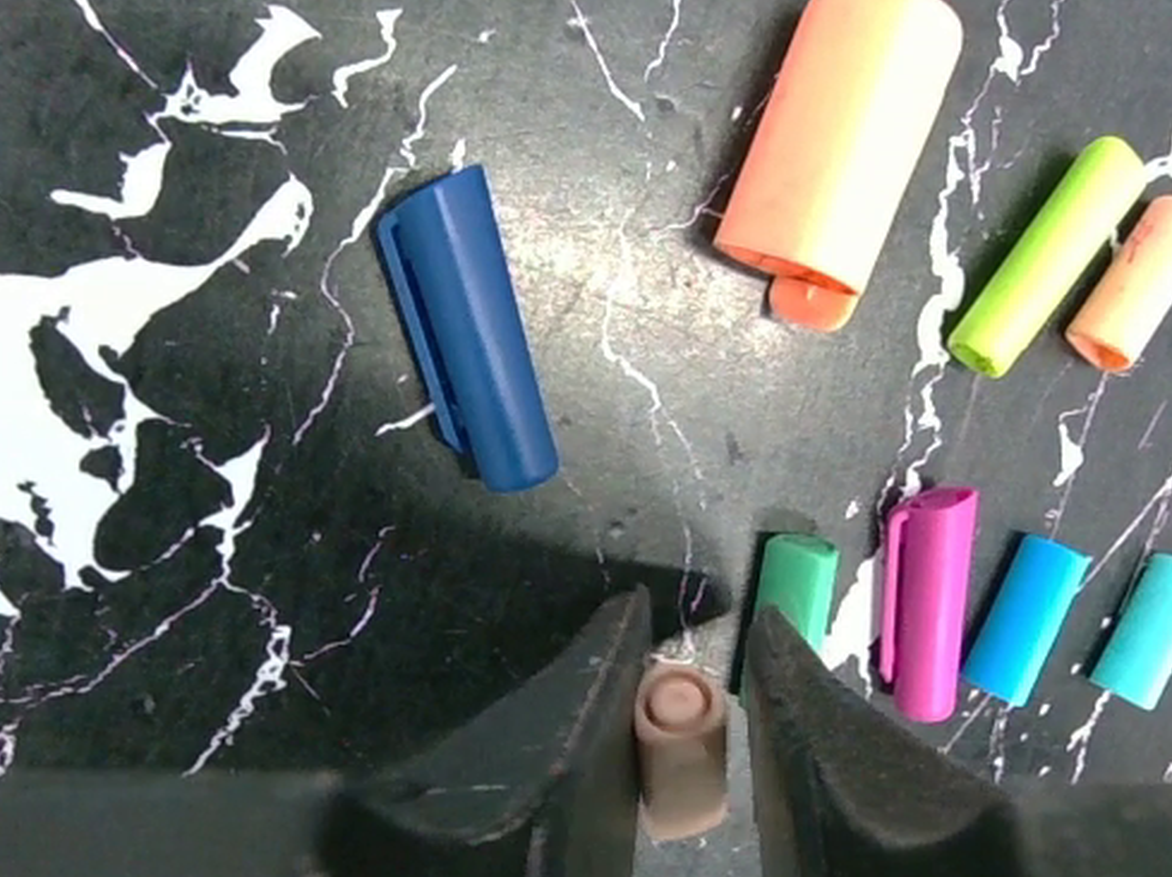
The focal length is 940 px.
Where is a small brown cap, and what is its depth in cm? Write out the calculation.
Position in the image: (681, 758)
Edges: (681, 664), (681, 837)
Size in the image = 837 − 664 = 173 px
Physical size ≈ 2.5 cm
Distance = focal length × physical size ÷ size in the image = 940 × 2.5 ÷ 173 = 13.6 cm
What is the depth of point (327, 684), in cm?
13.5
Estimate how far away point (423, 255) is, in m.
0.117
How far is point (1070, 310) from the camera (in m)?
0.168
